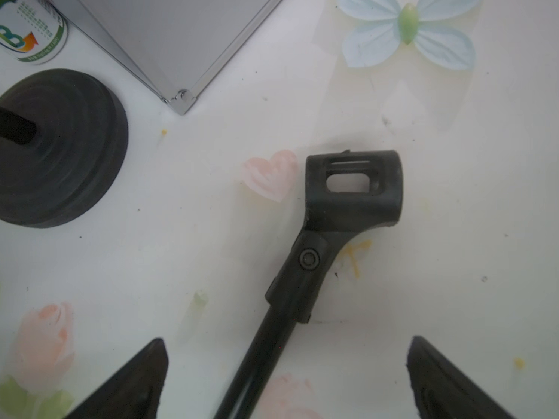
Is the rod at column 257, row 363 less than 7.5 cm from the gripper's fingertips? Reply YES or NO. YES
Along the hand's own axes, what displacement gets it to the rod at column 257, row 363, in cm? left: 1.6, down: 3.4, forward: 1.7
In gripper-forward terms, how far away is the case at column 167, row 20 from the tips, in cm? 10.9
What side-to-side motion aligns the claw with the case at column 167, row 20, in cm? left: 7.0
